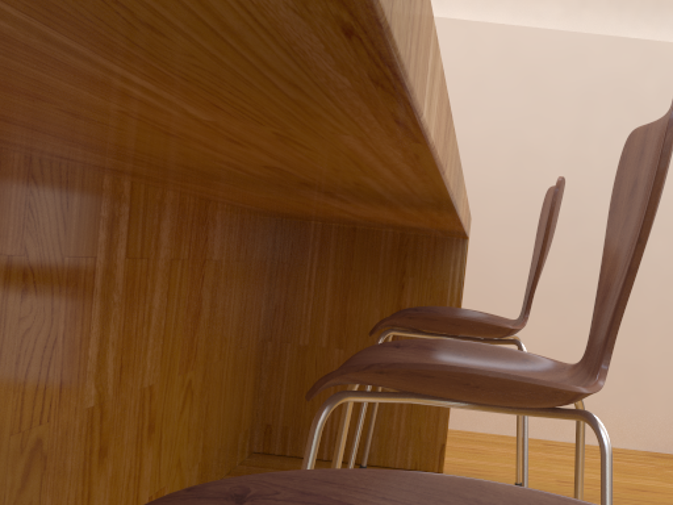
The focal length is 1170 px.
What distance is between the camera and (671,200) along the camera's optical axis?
3389 mm

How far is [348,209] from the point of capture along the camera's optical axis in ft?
5.79

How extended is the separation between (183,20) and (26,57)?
15cm

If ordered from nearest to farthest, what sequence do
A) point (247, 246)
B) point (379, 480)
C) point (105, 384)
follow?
point (379, 480), point (105, 384), point (247, 246)

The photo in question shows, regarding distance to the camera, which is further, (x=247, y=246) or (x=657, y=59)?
(x=657, y=59)

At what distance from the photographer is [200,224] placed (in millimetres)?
2041

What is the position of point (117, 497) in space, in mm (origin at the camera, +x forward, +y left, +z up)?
(1704, 316, -355)

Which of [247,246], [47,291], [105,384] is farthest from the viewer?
[247,246]

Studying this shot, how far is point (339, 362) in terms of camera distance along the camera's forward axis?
2734mm

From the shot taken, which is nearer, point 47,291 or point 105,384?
point 47,291

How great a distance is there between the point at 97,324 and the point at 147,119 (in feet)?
2.94

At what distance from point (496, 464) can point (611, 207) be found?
157 centimetres

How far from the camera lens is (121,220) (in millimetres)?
1607

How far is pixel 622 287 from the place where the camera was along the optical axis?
1.16 m

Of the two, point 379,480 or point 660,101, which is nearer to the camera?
point 379,480

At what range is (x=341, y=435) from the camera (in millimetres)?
1475

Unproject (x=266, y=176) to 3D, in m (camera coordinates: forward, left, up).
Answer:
(1.14, 0.07, 0.07)

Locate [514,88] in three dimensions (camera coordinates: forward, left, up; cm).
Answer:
(345, -53, 48)

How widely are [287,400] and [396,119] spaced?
225 cm

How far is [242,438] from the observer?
2.61 m

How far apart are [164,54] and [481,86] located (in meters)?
3.10

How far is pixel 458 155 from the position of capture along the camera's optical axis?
3.72ft

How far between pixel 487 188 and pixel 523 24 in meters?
0.58
